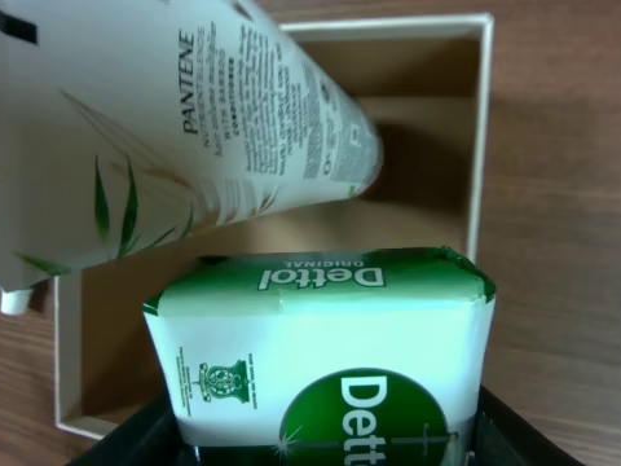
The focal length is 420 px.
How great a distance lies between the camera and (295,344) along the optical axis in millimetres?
65

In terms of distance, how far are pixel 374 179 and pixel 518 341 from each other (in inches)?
4.90

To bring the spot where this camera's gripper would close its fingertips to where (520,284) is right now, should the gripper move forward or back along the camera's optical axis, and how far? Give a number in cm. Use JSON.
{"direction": "forward", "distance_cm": 13.5}

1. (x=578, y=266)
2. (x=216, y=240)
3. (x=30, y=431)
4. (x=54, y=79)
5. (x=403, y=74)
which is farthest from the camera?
(x=30, y=431)

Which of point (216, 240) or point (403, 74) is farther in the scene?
point (216, 240)

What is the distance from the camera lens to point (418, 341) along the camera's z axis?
0.063 meters

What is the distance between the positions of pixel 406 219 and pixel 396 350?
0.626 feet

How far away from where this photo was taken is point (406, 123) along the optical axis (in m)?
0.244

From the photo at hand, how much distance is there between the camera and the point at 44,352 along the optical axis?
35.4 cm

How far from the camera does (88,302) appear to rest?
22.3cm

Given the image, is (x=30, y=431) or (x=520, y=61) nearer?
(x=520, y=61)

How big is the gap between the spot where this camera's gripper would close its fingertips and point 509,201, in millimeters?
179

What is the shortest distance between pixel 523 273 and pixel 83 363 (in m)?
0.240

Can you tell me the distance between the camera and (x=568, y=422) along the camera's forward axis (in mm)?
226

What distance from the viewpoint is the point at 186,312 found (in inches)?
2.57

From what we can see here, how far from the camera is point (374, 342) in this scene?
0.064m

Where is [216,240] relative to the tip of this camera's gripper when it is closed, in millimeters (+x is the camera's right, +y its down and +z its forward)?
(-69, -30, 196)

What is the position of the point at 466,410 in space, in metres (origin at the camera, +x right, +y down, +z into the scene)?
(0.026, 0.029, 0.068)

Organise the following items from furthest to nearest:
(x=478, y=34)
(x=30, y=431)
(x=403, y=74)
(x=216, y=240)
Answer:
1. (x=30, y=431)
2. (x=216, y=240)
3. (x=403, y=74)
4. (x=478, y=34)

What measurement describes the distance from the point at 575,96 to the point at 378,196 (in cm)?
11.9

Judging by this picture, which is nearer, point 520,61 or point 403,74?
point 403,74

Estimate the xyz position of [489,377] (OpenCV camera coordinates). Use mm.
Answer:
(105, 84, 239)

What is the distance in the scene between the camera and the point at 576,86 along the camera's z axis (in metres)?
0.214

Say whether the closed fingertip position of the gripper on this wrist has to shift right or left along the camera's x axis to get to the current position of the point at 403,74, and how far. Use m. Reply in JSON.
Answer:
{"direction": "right", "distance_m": 0.038}

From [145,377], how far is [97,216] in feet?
0.711

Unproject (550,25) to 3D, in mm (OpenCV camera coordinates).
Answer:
(129, -112, 216)
